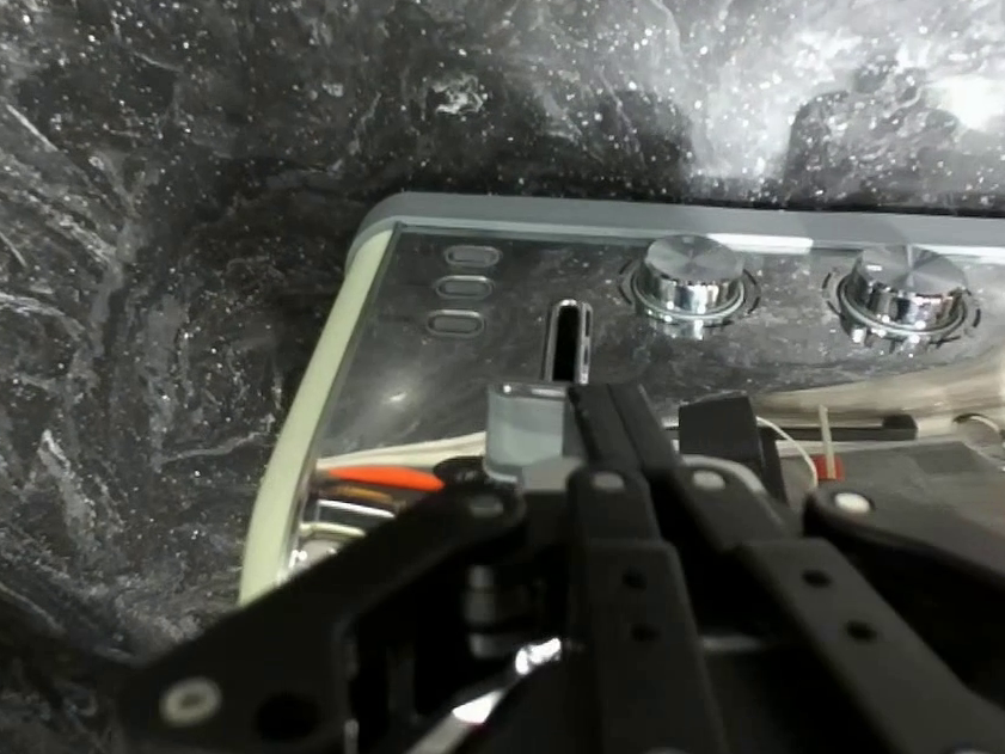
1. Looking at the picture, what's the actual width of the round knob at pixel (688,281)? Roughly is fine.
3 centimeters
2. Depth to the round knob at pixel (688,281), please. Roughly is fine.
24 centimeters
